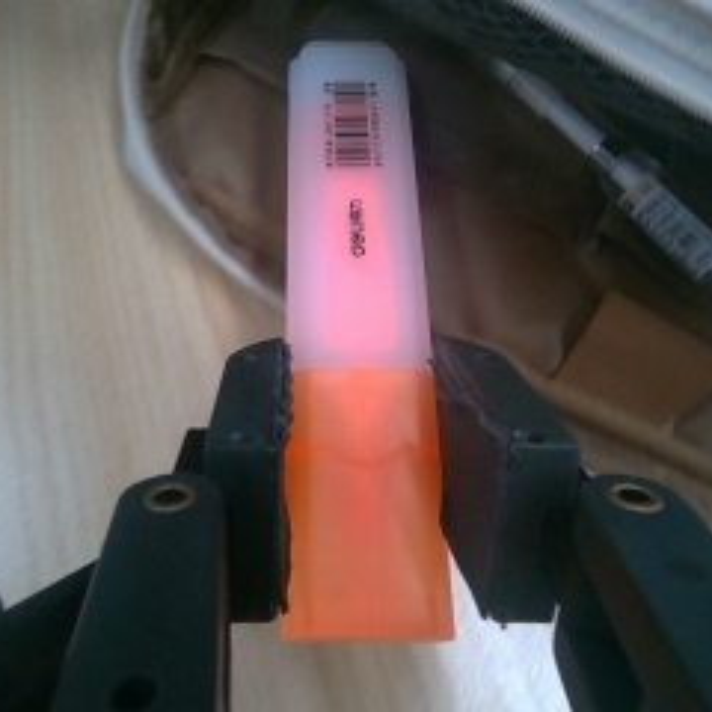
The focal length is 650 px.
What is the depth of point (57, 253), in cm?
15.5
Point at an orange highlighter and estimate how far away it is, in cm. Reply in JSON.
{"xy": [369, 582], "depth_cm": 7.8}
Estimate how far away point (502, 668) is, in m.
0.121
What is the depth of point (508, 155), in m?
0.153
